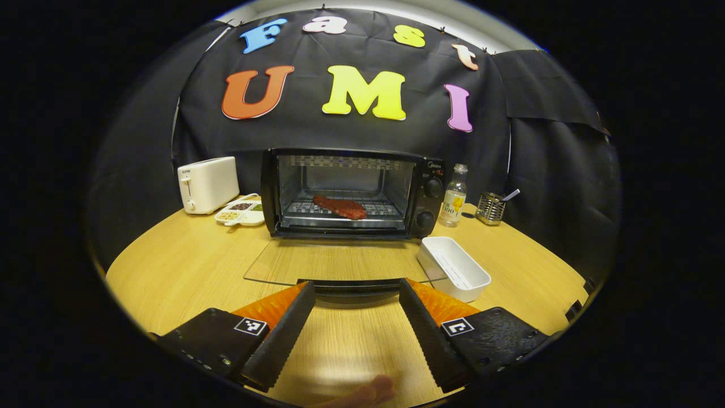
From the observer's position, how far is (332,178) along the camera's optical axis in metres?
0.505

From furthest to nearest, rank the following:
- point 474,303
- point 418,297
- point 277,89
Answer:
point 277,89
point 474,303
point 418,297

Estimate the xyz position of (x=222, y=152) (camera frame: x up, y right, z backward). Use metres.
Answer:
(0.244, -0.526, -0.518)

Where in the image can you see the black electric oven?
(351, 192)

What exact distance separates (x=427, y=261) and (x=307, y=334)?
0.671 ft

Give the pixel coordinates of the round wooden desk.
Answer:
[187, 266]

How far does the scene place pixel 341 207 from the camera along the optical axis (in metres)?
0.351

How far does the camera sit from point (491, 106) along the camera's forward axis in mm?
616

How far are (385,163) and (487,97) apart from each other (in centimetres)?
91.3

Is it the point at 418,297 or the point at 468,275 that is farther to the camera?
the point at 468,275

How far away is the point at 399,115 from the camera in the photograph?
608 mm

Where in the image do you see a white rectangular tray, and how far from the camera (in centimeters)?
[453, 267], 25.7 centimeters

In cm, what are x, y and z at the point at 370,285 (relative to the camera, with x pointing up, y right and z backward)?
(-10.4, 1.3, -19.6)

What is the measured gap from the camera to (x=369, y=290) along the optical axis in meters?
0.195

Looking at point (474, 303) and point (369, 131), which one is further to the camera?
point (369, 131)

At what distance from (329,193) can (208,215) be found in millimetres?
371

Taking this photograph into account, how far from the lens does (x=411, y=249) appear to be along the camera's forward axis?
1.098ft

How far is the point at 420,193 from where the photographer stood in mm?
306

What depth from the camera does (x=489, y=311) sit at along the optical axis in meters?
0.066

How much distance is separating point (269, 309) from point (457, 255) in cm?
27.6
